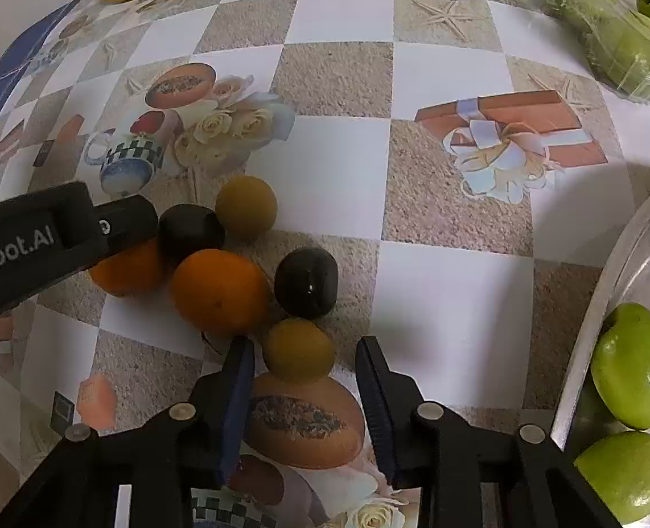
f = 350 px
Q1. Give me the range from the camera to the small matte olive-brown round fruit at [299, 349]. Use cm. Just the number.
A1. 11.4

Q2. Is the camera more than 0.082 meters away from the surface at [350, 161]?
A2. Yep.

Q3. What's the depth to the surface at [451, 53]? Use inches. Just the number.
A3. 6.3

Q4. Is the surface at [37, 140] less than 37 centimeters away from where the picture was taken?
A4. Yep.

